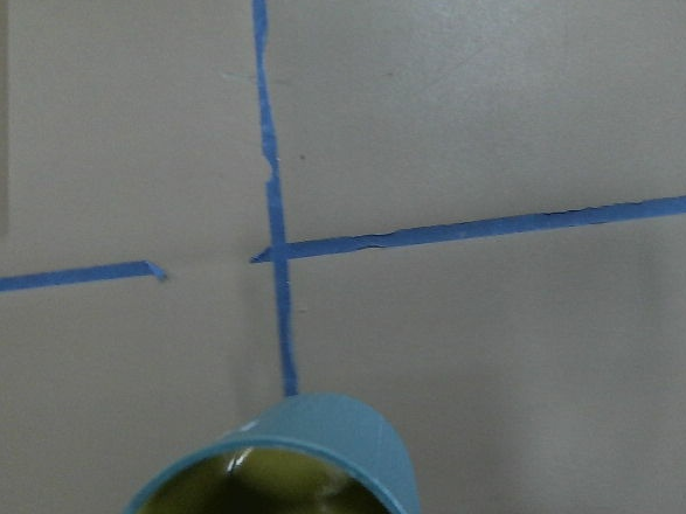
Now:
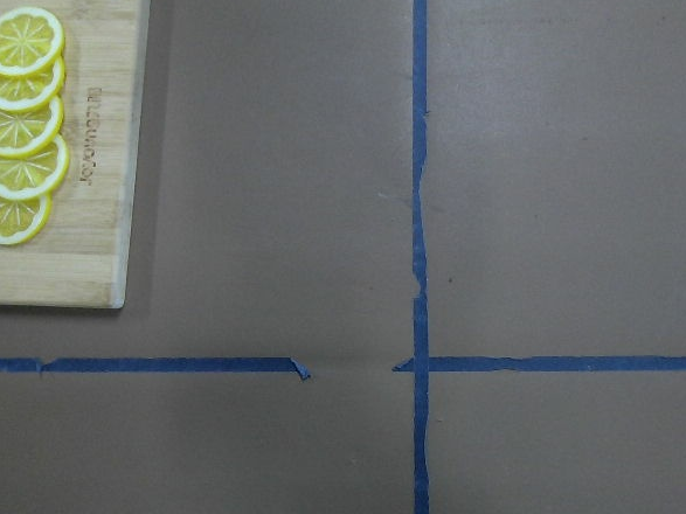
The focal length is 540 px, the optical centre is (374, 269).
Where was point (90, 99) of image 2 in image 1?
out of view
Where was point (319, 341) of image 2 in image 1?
[173, 240]
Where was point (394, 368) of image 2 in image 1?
[252, 260]
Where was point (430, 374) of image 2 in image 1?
[290, 262]
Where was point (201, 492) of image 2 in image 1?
[72, 408]
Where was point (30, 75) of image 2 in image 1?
out of view
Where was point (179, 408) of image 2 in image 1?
[43, 325]
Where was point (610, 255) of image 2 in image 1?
[476, 106]
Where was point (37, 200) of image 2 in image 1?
out of view
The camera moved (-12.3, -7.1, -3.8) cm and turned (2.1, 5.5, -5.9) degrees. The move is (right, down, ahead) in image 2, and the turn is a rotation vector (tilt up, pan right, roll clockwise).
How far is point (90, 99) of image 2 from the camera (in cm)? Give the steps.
Same point in image 1: out of view, so can't triangulate
Depth ≈ 38.3 cm
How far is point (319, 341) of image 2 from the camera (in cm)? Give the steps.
Same point in image 1: (173, 240)
Lens distortion: small
Without the rotation = (173, 240) rotated by (-2.1, -5.5, 5.9) degrees = (115, 235)
Shift in x = 115 - 319 = -204 px
Pixels from centre = 115 - 374 = -259 px
Depth = (focal length · move right - pixels from centre · move ahead) / shift = (540 · (-12.3) - (-259) · (-3.8)) / (-204) = (-6642 - 984.2) / (-204) = -7626.2 / (-204) = 37.4 cm
